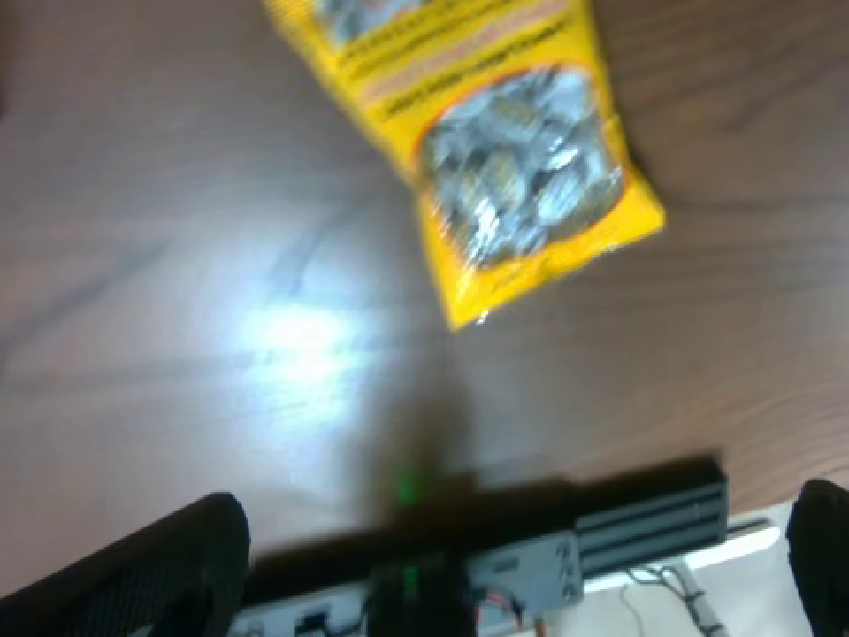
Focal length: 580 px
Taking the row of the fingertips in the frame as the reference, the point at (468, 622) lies below it.
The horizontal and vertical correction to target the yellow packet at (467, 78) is 16 millimetres to the left and 63 millimetres up.
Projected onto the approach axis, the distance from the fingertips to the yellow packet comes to 160 millimetres.
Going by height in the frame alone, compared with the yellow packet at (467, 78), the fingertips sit lower.
